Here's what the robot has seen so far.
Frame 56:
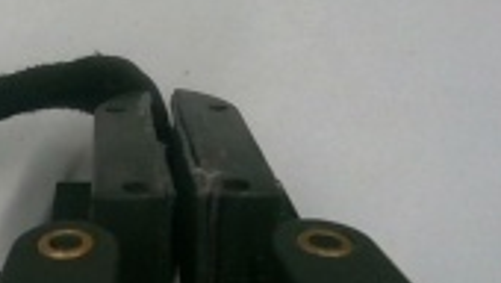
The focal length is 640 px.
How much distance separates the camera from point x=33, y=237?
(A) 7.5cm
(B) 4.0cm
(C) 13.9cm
(A) 7.5cm
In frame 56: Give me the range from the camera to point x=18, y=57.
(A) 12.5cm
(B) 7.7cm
(A) 12.5cm
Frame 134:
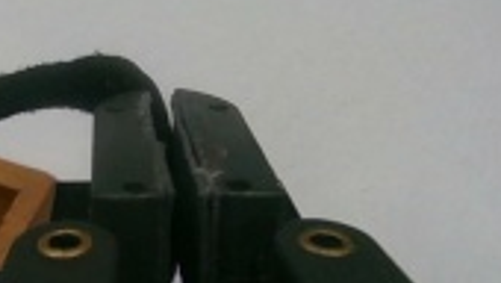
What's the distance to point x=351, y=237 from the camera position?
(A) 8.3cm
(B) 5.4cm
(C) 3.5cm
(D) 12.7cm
(A) 8.3cm
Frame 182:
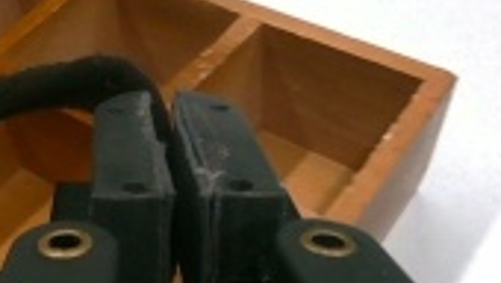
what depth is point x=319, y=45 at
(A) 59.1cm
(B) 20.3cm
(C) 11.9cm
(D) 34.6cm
(B) 20.3cm
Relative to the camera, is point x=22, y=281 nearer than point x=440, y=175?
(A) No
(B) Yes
(B) Yes
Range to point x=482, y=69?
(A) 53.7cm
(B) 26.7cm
(B) 26.7cm
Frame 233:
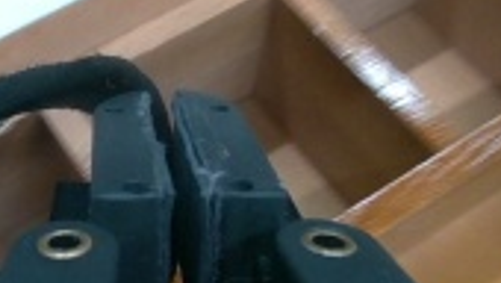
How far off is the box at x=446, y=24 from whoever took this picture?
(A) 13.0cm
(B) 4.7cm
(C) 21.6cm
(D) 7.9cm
(C) 21.6cm
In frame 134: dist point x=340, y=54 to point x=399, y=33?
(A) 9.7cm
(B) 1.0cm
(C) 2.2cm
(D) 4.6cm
(C) 2.2cm
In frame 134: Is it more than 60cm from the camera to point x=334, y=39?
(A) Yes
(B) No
(B) No
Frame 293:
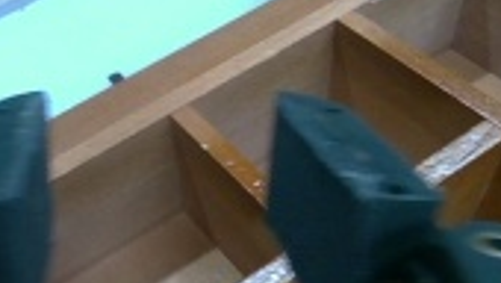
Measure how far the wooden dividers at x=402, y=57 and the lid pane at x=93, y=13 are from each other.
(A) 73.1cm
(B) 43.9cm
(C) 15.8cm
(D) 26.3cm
(C) 15.8cm
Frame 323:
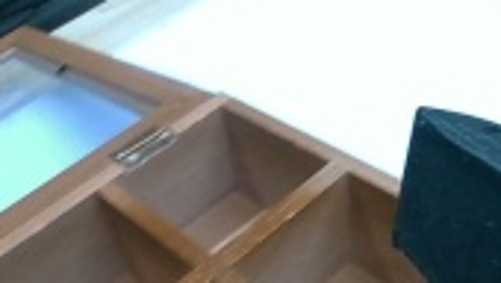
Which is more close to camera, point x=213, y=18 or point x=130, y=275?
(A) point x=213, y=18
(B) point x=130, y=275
(B) point x=130, y=275
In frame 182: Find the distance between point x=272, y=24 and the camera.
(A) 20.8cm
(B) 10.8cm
(A) 20.8cm
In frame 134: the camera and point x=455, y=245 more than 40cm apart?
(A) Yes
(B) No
(B) No
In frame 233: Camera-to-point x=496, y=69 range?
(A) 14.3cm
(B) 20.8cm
(B) 20.8cm
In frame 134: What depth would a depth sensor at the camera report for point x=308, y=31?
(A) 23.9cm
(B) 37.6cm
(A) 23.9cm
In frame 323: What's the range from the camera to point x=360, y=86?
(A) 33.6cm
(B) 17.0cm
(A) 33.6cm
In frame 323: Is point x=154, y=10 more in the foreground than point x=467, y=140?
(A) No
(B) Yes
(A) No
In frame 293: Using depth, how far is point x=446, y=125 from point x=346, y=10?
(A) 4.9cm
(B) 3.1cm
(A) 4.9cm
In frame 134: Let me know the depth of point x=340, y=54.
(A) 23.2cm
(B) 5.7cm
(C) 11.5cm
(A) 23.2cm
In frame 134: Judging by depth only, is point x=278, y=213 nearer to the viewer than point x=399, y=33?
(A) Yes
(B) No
(A) Yes
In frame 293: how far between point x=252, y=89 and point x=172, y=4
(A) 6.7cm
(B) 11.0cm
(B) 11.0cm
